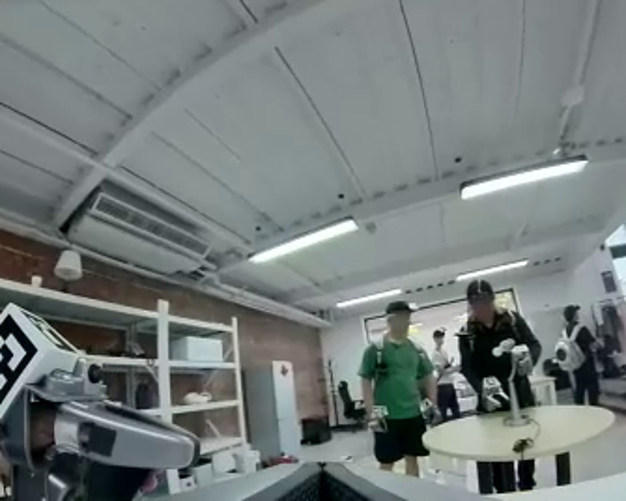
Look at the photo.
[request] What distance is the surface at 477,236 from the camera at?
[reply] 380.2 cm
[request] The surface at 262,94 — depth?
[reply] 179.8 cm
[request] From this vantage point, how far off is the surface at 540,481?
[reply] 137.8 cm
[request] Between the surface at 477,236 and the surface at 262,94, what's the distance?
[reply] 342.2 cm
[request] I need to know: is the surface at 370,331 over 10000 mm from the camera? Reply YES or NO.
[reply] NO
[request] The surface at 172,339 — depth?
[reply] 281.2 cm
